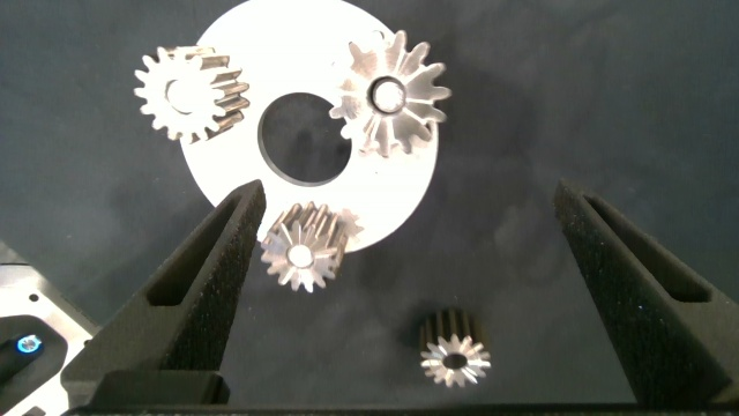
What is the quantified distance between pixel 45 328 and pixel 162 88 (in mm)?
326

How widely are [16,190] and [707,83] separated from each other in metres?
0.389

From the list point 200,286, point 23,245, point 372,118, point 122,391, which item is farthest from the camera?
point 23,245

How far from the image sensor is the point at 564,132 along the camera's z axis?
189mm

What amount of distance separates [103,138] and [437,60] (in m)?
0.193

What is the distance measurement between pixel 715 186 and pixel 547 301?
10.5 cm

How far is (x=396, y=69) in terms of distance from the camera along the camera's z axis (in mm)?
148

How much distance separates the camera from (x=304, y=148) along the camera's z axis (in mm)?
205

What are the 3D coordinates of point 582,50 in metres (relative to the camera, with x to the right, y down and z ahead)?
(0.097, -0.074, 0.173)

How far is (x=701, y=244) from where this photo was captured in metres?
0.206

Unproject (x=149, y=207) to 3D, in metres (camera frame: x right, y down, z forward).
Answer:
(-0.140, -0.001, 0.232)

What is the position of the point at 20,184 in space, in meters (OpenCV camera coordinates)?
(-0.222, -0.015, 0.233)

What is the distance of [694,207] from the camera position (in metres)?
0.198

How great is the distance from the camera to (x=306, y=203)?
209 millimetres

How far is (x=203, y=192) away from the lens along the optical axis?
21.6 cm

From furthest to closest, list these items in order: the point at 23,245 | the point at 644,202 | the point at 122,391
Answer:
1. the point at 23,245
2. the point at 644,202
3. the point at 122,391

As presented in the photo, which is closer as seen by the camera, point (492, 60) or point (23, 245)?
point (492, 60)

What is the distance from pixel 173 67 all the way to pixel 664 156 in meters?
0.237

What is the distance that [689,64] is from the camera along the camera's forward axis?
0.171 m

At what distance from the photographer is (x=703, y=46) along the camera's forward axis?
16.8cm

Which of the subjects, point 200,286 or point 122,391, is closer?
point 122,391

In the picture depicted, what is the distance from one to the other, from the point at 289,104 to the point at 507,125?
11.3 cm

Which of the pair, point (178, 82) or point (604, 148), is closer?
point (178, 82)
